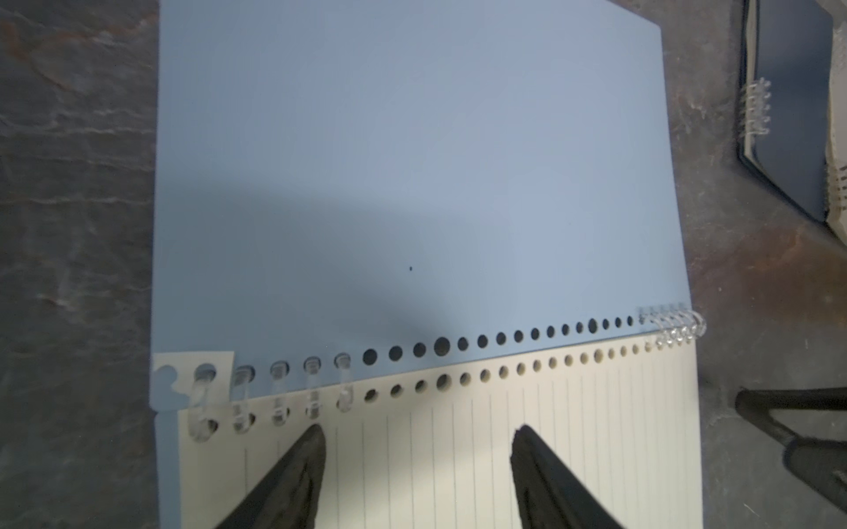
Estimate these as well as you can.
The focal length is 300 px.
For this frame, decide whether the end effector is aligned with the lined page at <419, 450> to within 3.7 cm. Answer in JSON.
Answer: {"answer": true}
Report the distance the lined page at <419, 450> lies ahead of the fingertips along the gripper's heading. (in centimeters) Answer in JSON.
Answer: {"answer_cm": 0.8}
